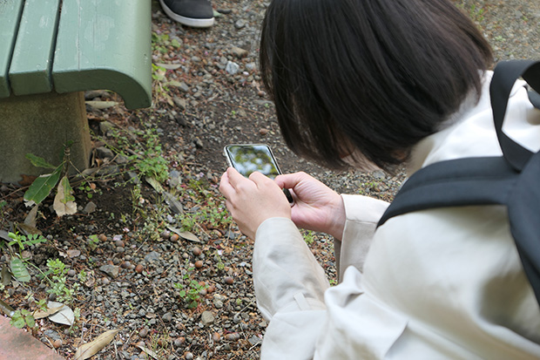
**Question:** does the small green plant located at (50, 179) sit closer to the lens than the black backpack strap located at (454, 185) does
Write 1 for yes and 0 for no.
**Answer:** 0

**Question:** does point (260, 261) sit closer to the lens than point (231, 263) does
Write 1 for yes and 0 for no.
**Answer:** 1

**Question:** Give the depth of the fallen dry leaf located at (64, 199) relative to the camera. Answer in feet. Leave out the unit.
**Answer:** 6.4

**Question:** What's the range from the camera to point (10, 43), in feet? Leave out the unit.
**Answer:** 5.6

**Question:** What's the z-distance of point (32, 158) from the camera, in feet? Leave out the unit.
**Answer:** 6.3

